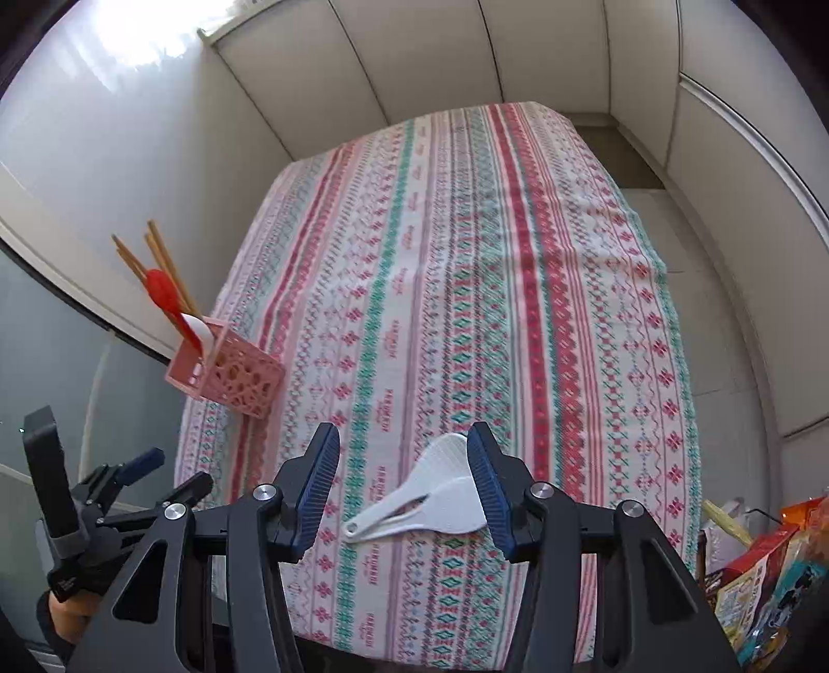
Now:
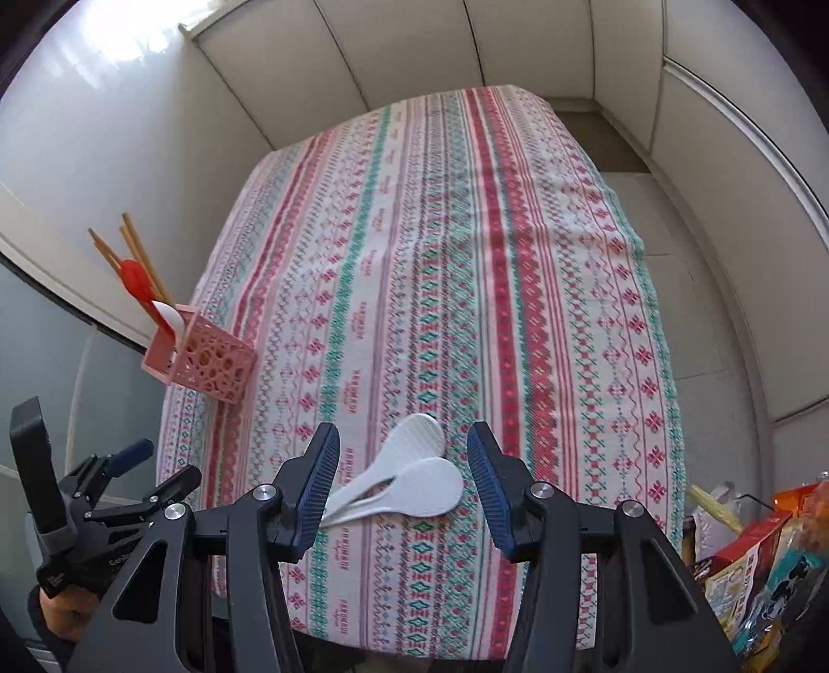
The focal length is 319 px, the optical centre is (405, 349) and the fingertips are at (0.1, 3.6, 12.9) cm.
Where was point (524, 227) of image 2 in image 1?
[553, 250]
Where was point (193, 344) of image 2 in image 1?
[221, 359]
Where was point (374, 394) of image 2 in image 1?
[407, 414]
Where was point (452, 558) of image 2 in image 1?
[481, 573]
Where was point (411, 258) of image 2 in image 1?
[443, 278]
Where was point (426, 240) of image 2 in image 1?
[457, 260]
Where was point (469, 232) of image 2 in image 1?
[499, 253]
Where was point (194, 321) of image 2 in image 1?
[223, 336]
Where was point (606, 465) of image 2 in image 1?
[630, 483]
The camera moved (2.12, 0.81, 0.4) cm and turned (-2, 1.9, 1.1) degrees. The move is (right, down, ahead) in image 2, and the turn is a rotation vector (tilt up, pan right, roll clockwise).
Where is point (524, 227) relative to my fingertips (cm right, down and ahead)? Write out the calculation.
Same point in image 1: (553, 250)
Lens distortion: too large to triangulate
Depth by eye ≈ 29.3 cm
Right of the camera ≈ 12.2 cm
Down from the camera ≈ -12.5 cm
From the fingertips = (right, down, depth) - fingertips = (12.2, -12.5, 29.3) - (0.1, 3.6, 12.9) = (12.1, -16.1, 16.4) cm
If I closed now, would that point be between the fingertips? no
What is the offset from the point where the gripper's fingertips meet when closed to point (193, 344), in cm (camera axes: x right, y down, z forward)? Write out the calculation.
Same point in image 1: (221, 359)
Lens distortion: too large to triangulate
Depth by eye ≈ 25.1 cm
Right of the camera ≈ -19.9 cm
Down from the camera ≈ -0.5 cm
From the fingertips = (right, down, depth) - fingertips = (-19.9, -0.5, 25.1) - (0.1, 3.6, 12.9) = (-20.0, -4.1, 12.2) cm
If I closed now, would that point be between the fingertips? no
